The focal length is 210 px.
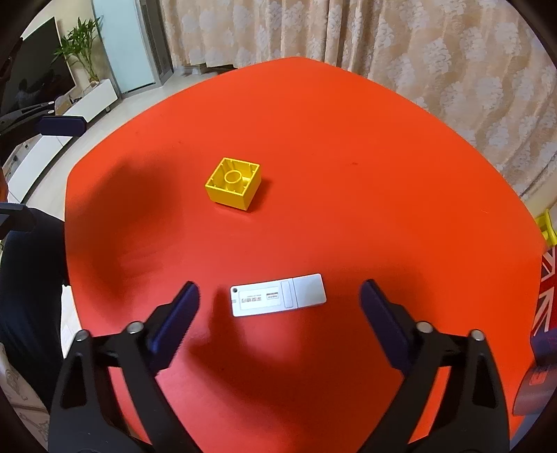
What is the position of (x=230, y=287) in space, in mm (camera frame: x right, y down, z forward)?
(-31, 41, 135)

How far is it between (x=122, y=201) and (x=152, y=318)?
15.6cm

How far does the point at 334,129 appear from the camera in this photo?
21.6 cm

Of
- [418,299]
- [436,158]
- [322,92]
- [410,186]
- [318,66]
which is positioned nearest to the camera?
[418,299]

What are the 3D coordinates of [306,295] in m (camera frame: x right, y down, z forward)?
(0.017, 0.042, 0.124)

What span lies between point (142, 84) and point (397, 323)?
7.548ft

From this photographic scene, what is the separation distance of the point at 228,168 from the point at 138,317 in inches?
5.32

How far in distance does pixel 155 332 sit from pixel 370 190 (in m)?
0.183

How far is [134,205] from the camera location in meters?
0.169

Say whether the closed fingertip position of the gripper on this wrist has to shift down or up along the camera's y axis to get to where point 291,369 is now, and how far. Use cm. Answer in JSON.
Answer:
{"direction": "down", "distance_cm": 5.0}

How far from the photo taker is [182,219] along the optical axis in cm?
16.1

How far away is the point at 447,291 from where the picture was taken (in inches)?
4.96

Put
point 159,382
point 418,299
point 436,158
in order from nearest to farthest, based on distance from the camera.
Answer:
1. point 159,382
2. point 418,299
3. point 436,158

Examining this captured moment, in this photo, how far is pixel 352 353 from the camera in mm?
112

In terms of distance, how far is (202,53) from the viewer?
1185 millimetres

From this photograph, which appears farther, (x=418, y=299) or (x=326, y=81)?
(x=326, y=81)

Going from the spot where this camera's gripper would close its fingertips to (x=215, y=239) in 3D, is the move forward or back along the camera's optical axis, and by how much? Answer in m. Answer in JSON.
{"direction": "forward", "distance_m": 0.023}

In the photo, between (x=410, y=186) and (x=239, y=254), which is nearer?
(x=239, y=254)

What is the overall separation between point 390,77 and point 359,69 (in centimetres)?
15.6

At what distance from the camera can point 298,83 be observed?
0.281 metres

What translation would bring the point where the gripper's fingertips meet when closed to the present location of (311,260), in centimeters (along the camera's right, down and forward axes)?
(2.2, -1.3, 1.5)

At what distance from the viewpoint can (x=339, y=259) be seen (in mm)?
144

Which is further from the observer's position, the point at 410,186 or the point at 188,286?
the point at 410,186

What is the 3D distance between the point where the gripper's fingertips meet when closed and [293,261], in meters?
0.022

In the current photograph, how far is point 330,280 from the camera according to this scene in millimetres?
137

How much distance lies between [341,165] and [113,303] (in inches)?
9.13

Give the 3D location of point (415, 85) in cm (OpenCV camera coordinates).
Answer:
(62.2, -63.7, 66.8)
